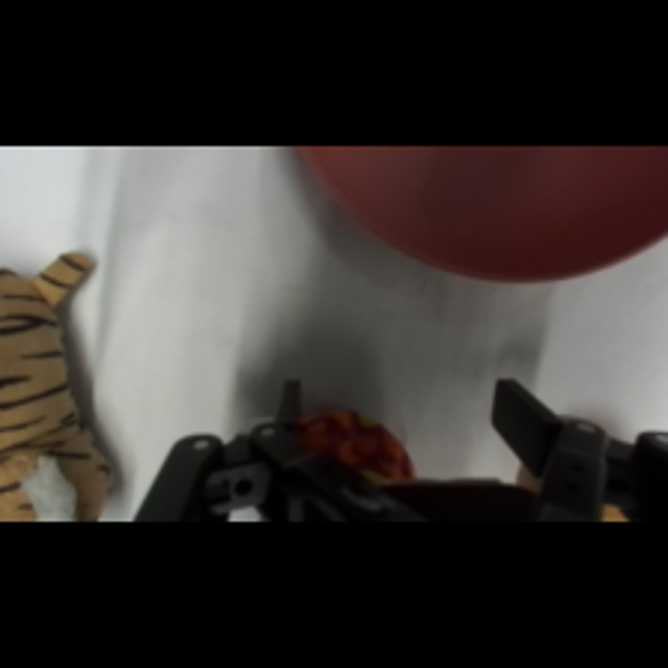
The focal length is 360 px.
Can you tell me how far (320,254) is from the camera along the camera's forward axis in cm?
18.0

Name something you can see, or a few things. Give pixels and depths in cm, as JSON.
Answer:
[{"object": "big dull red curve", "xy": [493, 210], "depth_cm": 17.5}, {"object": "striped tiger toy", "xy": [46, 380], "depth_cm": 15.4}, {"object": "red ball", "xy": [350, 442], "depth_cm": 14.8}]

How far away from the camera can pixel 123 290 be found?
0.582ft

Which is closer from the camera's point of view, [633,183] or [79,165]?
[633,183]

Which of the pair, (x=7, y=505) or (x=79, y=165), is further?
(x=79, y=165)

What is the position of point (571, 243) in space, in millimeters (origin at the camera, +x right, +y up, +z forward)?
(94, 38, 143)

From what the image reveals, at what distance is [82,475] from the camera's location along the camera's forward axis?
0.162m

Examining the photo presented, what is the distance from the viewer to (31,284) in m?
0.162

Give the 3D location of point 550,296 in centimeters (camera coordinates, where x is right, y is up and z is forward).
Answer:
(11.2, 2.2, 18.7)

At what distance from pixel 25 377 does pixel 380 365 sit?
6.08 inches

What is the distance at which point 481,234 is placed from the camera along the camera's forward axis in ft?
0.547

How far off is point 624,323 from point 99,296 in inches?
10.61

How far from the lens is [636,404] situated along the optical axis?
0.643 ft

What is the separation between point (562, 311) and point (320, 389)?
0.435 ft

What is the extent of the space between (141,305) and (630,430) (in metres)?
0.267

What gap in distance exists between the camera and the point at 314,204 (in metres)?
0.177

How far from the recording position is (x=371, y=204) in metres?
0.149
